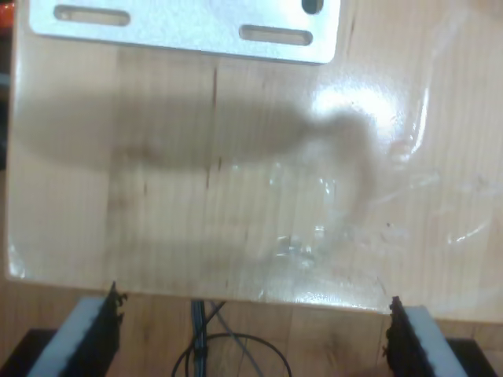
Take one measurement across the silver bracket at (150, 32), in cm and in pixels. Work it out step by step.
Real size ≈ 13.0 cm
Endpoints: (32, 32), (337, 32)
Apparent size = 337 - 32 = 305 px
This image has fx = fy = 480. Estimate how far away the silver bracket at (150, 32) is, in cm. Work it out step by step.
Distance from the camera = focal length · real size / apparent size = 480 · 13.0 / 305 = 20.5 cm
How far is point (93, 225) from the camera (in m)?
0.22
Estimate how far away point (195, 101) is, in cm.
21.6
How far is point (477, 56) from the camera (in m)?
0.22
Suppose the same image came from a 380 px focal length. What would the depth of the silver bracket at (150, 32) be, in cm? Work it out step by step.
Distance from the camera = focal length · real size / apparent size = 380 · 13.0 / 305 = 16.2 cm
